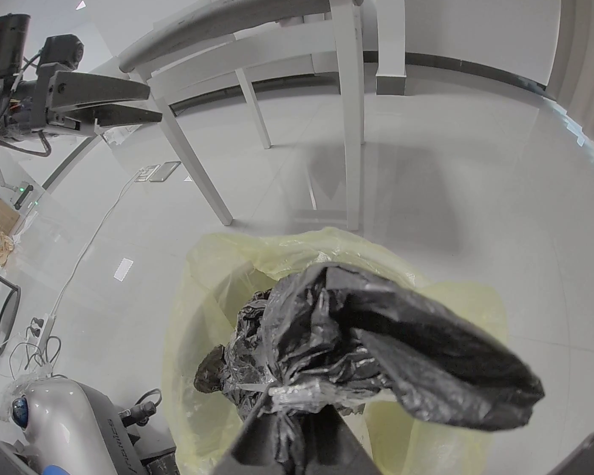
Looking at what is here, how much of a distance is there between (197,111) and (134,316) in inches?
56.92

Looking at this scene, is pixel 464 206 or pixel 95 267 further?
pixel 95 267

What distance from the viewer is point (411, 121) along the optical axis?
2.485 feet

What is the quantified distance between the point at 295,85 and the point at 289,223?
114.2 cm

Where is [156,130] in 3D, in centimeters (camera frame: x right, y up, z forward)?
(-102.2, 81.8, 140.0)

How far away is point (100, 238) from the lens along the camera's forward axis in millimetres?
739

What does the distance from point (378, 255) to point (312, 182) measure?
1.583 ft

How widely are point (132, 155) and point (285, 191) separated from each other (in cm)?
128.5

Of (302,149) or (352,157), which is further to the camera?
(302,149)

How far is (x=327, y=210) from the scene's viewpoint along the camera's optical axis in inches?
21.54

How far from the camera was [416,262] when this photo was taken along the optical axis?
16.48 inches

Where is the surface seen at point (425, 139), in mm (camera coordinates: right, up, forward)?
(433, 340, 668)

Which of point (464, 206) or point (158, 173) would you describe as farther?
point (158, 173)

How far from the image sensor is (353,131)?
12.50 inches

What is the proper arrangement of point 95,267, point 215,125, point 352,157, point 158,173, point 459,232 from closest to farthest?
point 352,157, point 459,232, point 95,267, point 158,173, point 215,125

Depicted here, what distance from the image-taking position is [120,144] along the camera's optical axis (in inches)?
60.04

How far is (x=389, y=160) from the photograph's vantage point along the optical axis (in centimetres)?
62.8

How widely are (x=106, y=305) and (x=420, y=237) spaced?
87.3 cm

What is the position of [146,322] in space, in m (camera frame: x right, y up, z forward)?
(-0.375, -0.201, 0.452)

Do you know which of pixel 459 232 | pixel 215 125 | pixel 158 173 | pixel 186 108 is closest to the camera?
pixel 459 232

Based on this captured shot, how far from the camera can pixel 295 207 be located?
576 millimetres

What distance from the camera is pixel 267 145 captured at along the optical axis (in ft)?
2.594

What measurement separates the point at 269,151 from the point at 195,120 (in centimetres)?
82.3
